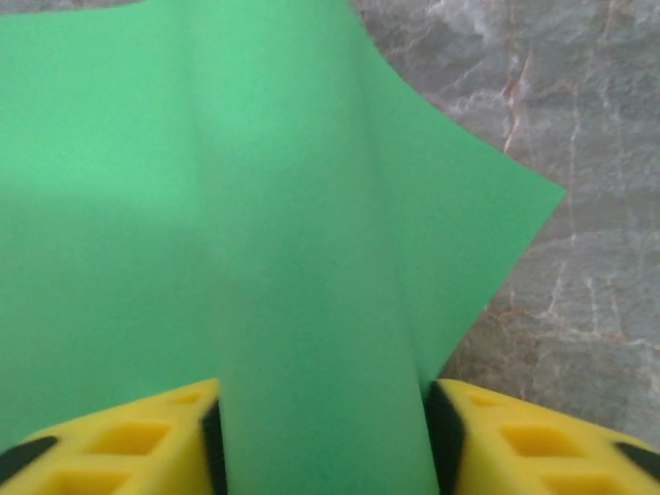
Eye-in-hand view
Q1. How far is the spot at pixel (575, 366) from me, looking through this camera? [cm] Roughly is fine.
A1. 9 cm

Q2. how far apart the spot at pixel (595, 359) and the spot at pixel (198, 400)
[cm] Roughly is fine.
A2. 8 cm

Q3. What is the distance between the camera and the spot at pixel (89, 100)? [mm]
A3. 97 mm

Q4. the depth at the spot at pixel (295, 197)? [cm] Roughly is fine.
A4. 7 cm

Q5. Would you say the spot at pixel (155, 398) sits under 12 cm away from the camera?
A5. Yes

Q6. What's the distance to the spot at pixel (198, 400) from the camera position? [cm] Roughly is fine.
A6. 8 cm

